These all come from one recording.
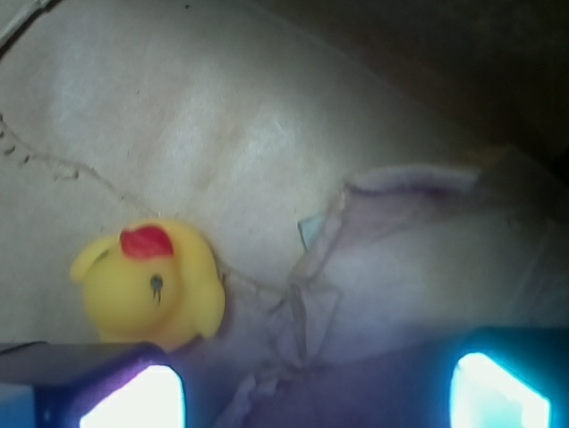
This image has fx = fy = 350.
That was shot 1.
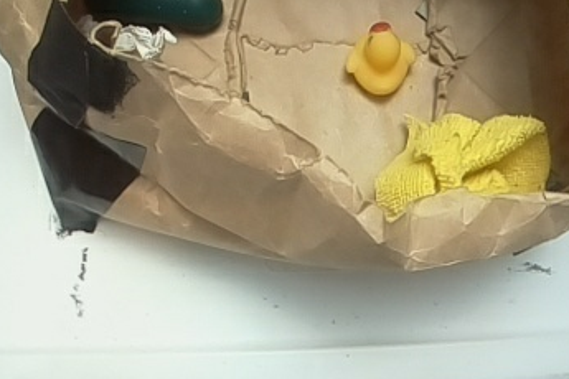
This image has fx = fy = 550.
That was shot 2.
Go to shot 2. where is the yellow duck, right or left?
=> Right
